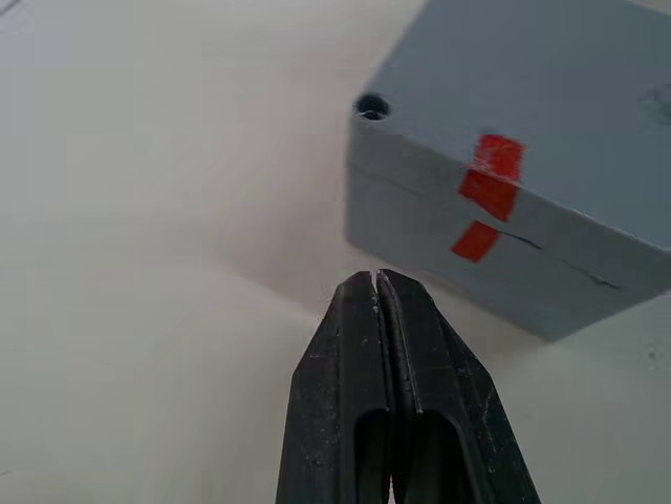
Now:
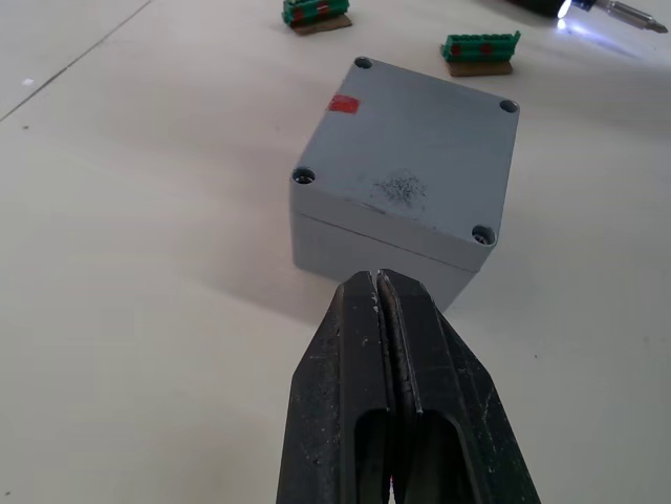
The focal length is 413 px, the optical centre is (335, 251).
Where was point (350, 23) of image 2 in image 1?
out of view
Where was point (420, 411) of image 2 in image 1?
on the gripper
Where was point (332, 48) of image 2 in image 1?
out of view
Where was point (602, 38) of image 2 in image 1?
out of view
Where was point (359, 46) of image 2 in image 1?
out of view
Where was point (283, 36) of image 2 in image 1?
out of view
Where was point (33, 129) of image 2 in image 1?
[12, 49]
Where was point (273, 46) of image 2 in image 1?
out of view
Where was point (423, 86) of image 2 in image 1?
out of view
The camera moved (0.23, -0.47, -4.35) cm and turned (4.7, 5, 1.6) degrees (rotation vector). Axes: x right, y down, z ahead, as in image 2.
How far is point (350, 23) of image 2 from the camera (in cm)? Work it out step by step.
Match in image 1: out of view, so can't triangulate
Depth ≈ 27.6 cm
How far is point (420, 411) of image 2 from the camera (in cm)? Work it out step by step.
Match in image 1: it moves with the camera, so can't triangulate
Depth ≈ 5.8 cm
